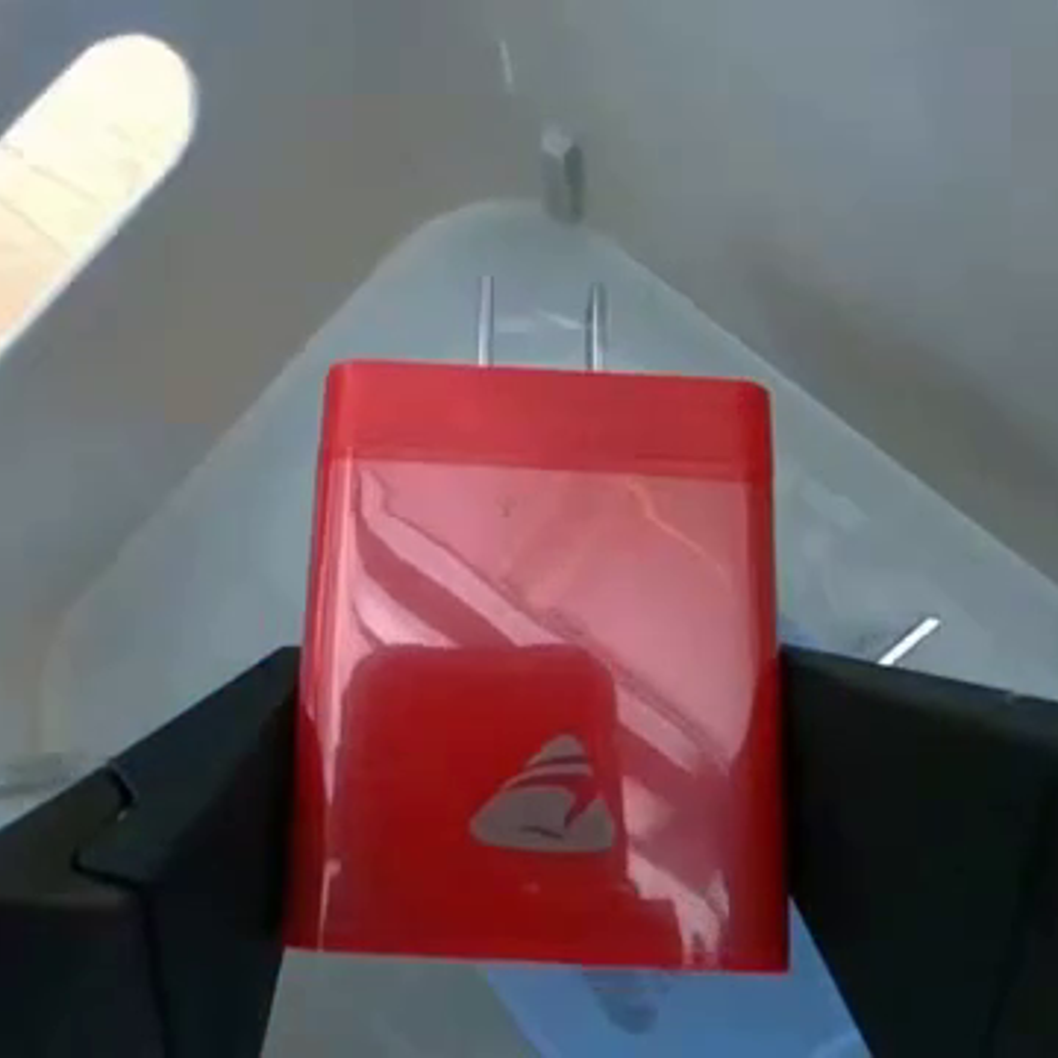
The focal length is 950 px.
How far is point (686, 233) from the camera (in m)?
0.14
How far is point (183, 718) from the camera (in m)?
0.08
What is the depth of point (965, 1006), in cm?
6.7
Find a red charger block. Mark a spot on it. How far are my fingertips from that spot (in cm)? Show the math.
Where the fingertips would meet: pixel (536, 689), depth ≈ 10.9 cm
Red charger block: pixel (542, 706), depth ≈ 8.6 cm
Ahead = object depth - fingertip depth = 8.6 - 10.9 = -2.3 cm
Right of the fingertips ≈ -0.2 cm
Down from the fingertips ≈ -0.2 cm
Straight-line distance = √(ahead² + right² + down²) = √((-2.3)² + (-0.2)² + (-0.2)²) = 2.3 cm
